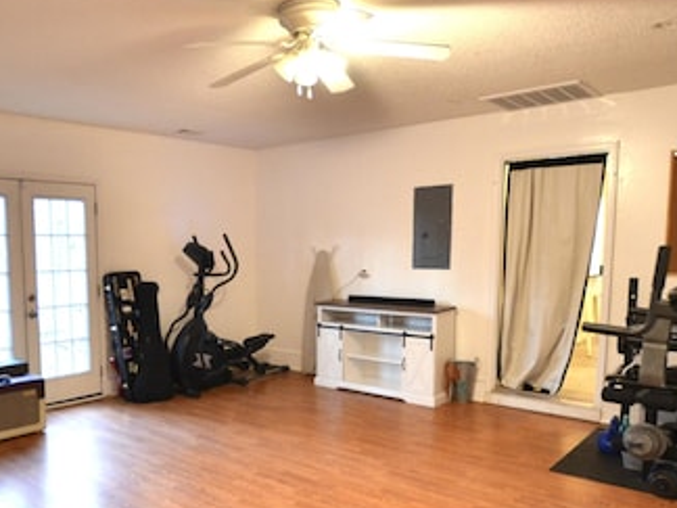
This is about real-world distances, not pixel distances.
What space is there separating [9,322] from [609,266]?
489 cm

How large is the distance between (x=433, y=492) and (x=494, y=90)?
9.64 ft

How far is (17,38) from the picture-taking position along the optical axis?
3055 mm

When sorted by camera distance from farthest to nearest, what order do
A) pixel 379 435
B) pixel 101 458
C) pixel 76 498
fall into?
pixel 379 435 > pixel 101 458 > pixel 76 498

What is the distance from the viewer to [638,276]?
5.13 metres

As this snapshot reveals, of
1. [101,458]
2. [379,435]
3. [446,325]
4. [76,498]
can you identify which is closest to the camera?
[76,498]

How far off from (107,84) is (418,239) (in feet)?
10.8

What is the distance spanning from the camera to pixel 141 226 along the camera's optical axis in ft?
19.0

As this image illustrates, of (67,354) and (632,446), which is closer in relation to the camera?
(632,446)

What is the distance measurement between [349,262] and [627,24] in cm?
348

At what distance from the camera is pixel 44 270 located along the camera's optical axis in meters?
4.93

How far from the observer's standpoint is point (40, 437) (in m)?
4.17

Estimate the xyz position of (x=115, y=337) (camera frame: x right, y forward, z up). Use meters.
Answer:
(-2.11, 5.34, -0.79)

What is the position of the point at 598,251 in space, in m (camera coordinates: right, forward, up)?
(2.21, 5.91, -0.02)

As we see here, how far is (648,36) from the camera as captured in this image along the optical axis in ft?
12.7

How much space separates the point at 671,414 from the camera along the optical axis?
459 centimetres

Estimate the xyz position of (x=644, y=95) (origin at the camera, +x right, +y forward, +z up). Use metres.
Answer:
(2.19, 5.17, 1.14)

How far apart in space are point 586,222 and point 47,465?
4610 millimetres

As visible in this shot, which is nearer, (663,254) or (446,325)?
(663,254)

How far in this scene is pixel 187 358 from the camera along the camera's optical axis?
5629mm

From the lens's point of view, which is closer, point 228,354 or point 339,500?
point 339,500

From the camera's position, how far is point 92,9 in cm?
278

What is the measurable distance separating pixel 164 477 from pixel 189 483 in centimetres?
20
